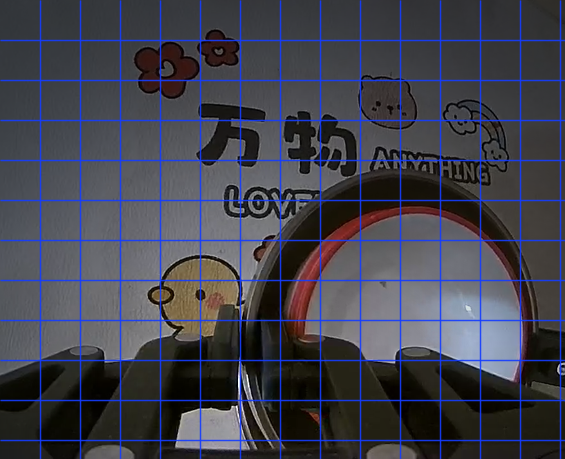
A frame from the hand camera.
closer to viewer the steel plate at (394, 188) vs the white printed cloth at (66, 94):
steel plate
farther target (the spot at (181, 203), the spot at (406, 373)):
spot at (181, 203)
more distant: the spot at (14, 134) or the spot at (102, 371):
spot at (14, 134)
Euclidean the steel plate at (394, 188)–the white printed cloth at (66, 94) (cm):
16.0
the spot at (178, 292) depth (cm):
21.8
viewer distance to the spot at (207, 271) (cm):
22.3
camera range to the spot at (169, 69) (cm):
22.9
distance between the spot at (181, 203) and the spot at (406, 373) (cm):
15.5
